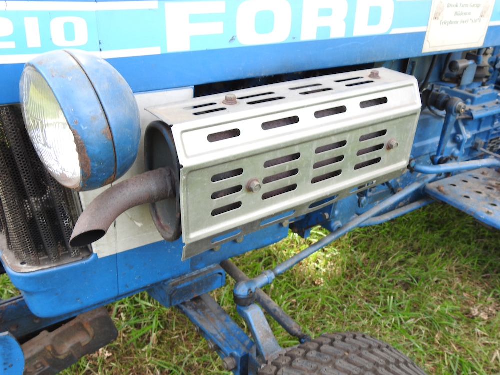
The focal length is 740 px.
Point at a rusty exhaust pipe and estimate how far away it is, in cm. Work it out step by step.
Location: (121, 204)
Edge pixels: (69, 239), (172, 172)
Span in the image = √((172 − 69)² + (239 − 172)²) = 123 px
Physical span ≈ 16.0 cm
Distance = focal length × physical span / span in the image = 740 × 16.0 / 123 = 96.3 cm
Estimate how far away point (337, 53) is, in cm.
120.8
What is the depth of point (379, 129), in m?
1.130
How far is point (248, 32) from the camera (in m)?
1.089
